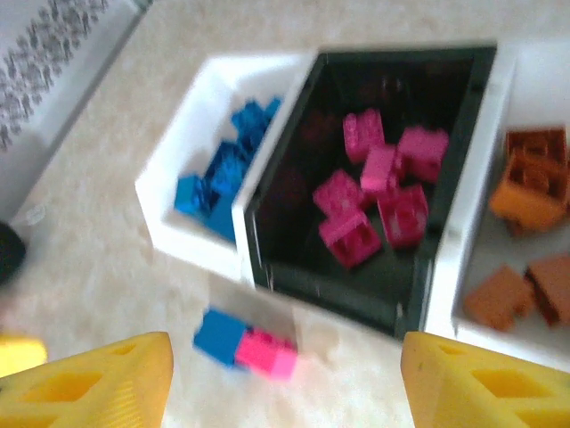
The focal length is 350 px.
[request] Would pushing the hot-pink square plastic brick at <403, 209> to the right, as seen from the camera, move it toward the blue lego at <218, 336>?
[reply] no
[request] To push the hot-pink square plastic brick at <403, 209> away from the blue lego at <218, 336>, which side of the hot-pink square plastic brick at <403, 209> does my hand go on, right or left, from the camera's view?
[reply] left
[request] Counting pixel rows from the top of the image, which of the hot-pink square plastic brick at <403, 209> or the blue lego at <218, 336> has the lower row index?
[reply] the hot-pink square plastic brick
